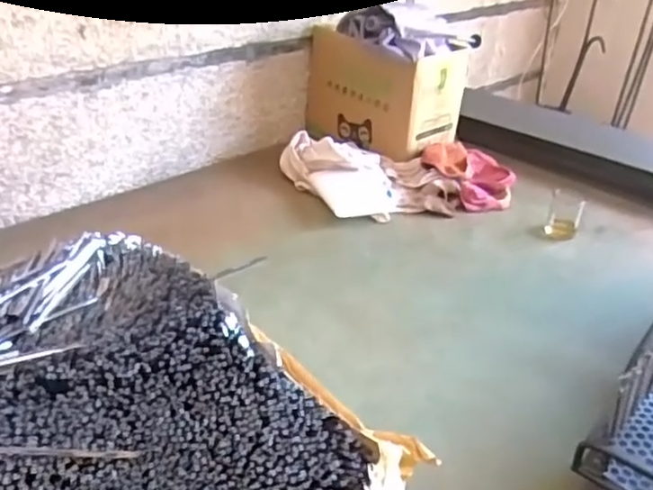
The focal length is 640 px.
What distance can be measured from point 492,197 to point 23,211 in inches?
32.98

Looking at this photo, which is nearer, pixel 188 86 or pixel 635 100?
pixel 188 86

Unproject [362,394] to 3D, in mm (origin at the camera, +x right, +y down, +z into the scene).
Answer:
(43, 174, 750)

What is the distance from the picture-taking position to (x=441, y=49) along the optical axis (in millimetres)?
1267

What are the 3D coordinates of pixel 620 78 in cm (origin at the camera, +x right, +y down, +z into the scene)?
(82.9, -46.9, 181.3)

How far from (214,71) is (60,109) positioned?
1.037 ft

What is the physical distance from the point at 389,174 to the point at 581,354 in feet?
1.922

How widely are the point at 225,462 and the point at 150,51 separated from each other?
844 millimetres

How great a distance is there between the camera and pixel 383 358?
0.808m

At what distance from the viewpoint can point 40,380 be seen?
57.2 cm

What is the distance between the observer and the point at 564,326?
864mm

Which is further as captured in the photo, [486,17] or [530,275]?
[486,17]

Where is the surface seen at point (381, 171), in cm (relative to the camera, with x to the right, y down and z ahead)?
(10.7, -14.2, 124.5)

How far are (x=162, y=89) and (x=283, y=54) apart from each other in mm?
317

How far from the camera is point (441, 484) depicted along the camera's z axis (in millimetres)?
644

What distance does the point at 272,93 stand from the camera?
1.404 metres

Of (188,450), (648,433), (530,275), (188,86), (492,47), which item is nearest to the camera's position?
(188,450)

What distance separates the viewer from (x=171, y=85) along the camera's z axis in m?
1.202

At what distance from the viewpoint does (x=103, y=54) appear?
107.9cm

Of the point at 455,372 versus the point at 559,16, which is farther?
the point at 559,16

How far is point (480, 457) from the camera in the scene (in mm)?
681

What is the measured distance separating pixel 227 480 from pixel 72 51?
801 mm

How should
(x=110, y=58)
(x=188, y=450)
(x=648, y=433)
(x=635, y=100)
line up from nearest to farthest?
1. (x=188, y=450)
2. (x=648, y=433)
3. (x=110, y=58)
4. (x=635, y=100)
